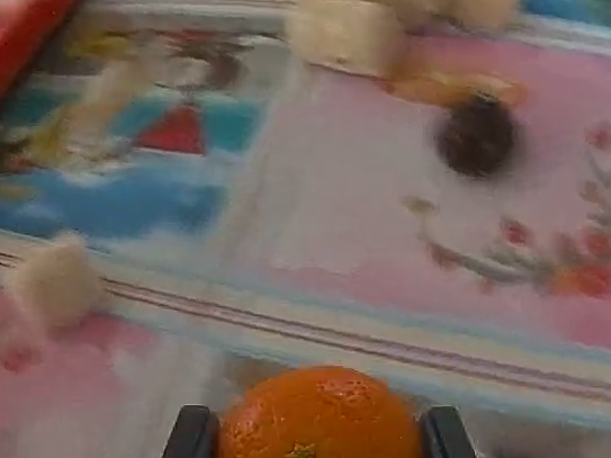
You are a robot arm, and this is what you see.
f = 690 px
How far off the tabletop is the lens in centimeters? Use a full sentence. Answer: The lens's height over the tabletop is 17.3 cm.
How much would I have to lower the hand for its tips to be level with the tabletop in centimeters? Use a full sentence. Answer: The tool tip's height over the tabletop is 4.7 cm.
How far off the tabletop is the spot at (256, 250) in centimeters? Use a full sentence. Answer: Measured up from the tabletop, the spot at (256, 250) is at 0.0 cm.
